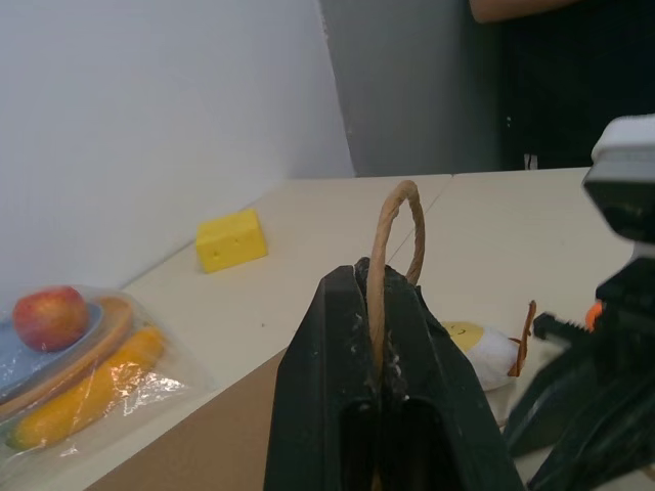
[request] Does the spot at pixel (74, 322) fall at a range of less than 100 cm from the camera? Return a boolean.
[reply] True
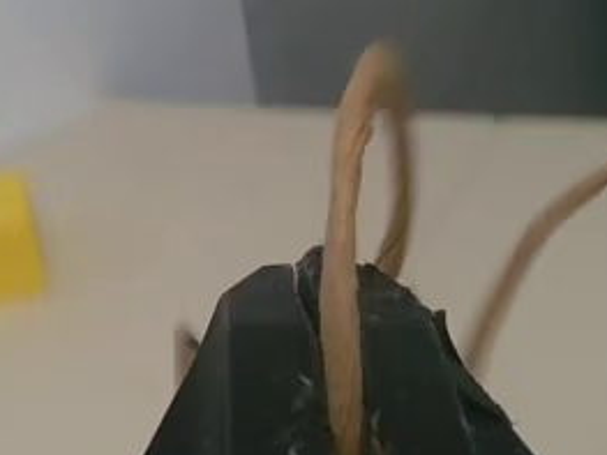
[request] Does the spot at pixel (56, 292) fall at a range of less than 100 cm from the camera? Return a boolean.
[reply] True
